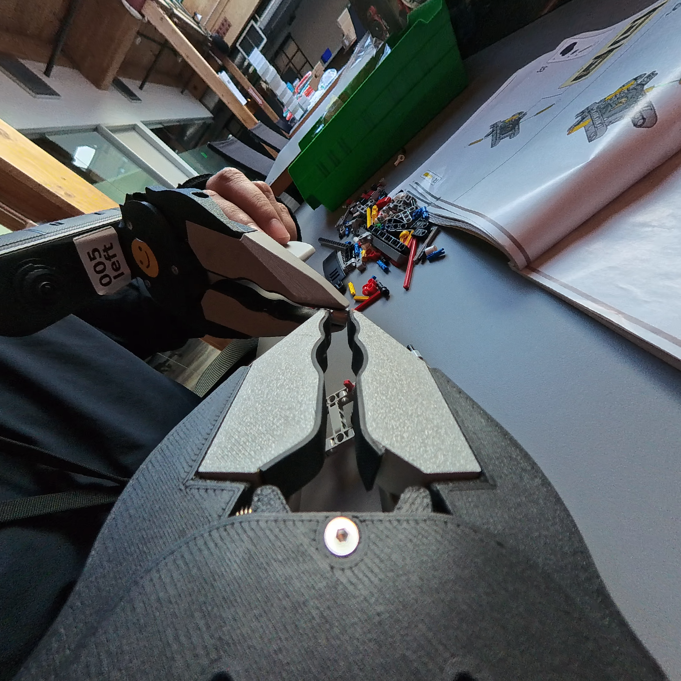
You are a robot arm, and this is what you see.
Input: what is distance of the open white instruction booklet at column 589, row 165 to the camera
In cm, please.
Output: 15.0 cm
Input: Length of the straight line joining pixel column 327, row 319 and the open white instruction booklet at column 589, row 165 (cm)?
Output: 16.1 cm
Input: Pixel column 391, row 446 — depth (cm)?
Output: 7.0 cm
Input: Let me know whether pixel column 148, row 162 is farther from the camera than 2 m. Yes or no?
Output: Yes
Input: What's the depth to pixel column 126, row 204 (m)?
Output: 0.172 m
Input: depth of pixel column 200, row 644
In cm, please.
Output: 3.9 cm
